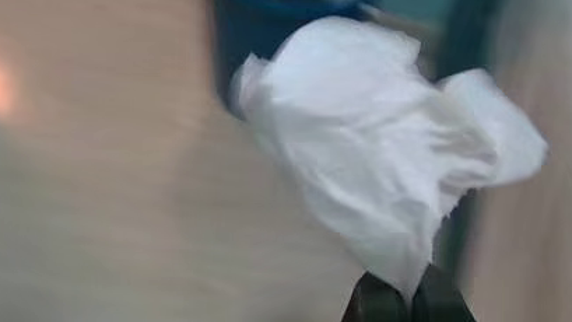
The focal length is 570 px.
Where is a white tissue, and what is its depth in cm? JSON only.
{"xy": [382, 150], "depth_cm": 9.7}
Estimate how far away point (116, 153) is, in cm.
83.8
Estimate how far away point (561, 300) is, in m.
0.40
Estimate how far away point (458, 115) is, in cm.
10.5
